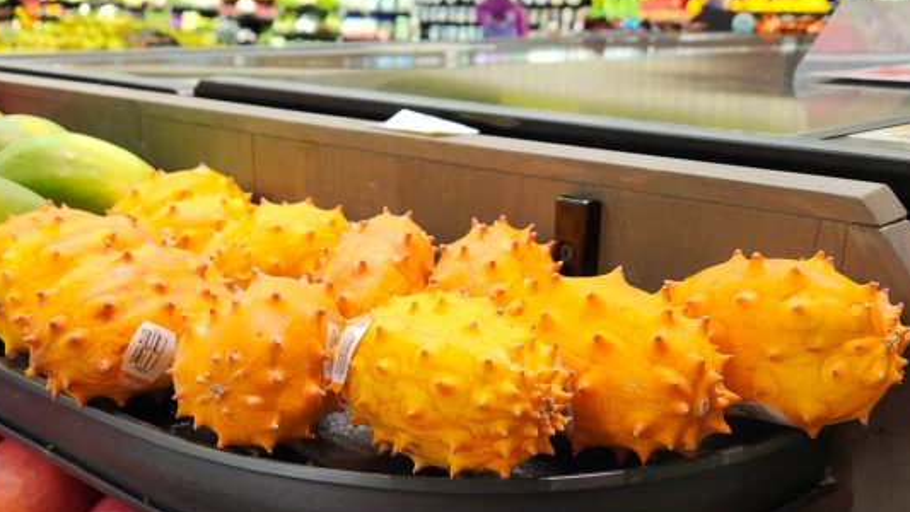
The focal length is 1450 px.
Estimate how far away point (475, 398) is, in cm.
57.7
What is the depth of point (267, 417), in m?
0.622
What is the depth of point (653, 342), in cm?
60.6
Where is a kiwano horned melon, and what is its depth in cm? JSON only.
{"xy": [799, 337], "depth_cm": 61.8}
